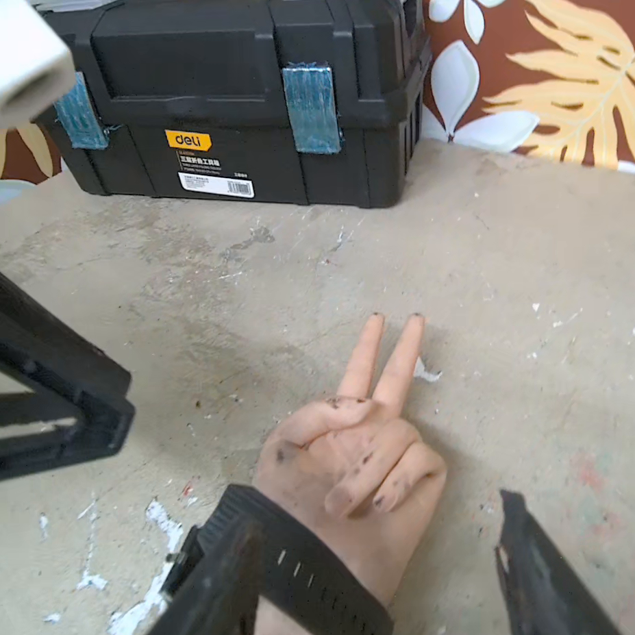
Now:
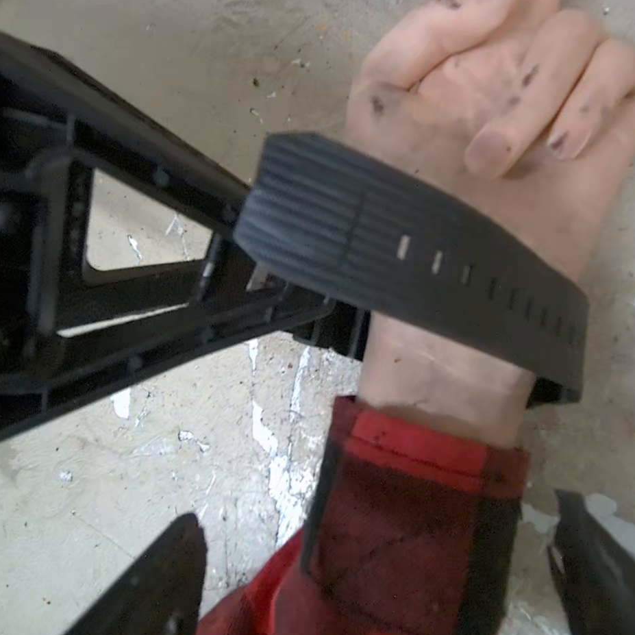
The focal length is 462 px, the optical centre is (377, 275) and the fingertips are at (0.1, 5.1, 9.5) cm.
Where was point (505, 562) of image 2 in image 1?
out of view
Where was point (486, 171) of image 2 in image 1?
[336, 512]
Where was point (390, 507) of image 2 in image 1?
out of view
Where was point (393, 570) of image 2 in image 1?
out of view
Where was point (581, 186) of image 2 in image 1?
[393, 531]
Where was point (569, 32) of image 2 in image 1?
[394, 436]
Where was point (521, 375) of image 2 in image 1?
out of view
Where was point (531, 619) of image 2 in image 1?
out of view
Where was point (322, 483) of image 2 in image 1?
out of view
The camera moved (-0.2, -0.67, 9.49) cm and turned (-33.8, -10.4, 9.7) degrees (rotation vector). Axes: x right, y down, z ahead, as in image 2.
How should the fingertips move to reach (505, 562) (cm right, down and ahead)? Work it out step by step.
Same point in image 1: out of view, so can't triangulate
Depth by eye ≈ 11.4 cm
Right of the camera ≈ 3.1 cm
Down from the camera ≈ 6.6 cm
Offset = (right, down, depth) - fingertips = (3.1, 6.6, 11.4) - (0.1, 5.1, 9.5) = (3.0, 1.5, 1.9) cm
Between the fingers? no
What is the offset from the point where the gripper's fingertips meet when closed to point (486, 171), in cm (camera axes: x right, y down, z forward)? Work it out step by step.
Same point in image 1: (336, 512)
Lens distortion: small
With the camera's turn undone = (336, 512) rotated by (33.8, 10.4, -9.7) degrees = (436, 218)
Disparity in x = 436 - 486 = -50 px
Pixels from centre = 436 - 377 = 59 px
Depth = (focal length × move right - pixels from centre × move ahead) / disparity = (462 × (-0.2) - 59 × 9.49) / (-50) = (-92.4 - 559.91) / (-50) = -652.31 / (-50) = 13.0 cm
Right of the camera ≈ 3.1 cm
Down from the camera ≈ -2.7 cm
Offset = (right, down, depth) - fingertips = (3.1, -2.7, 13.0) - (0.1, 5.1, 9.5) = (3.0, -7.8, 3.5) cm
Between the fingers? no
